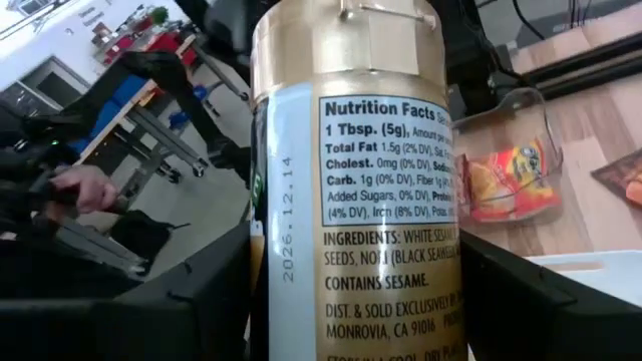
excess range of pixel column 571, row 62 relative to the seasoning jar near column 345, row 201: 48.3 cm
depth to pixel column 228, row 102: 434.6 cm
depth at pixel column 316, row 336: 6.8 cm
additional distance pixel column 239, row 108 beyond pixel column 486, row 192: 350.0 cm
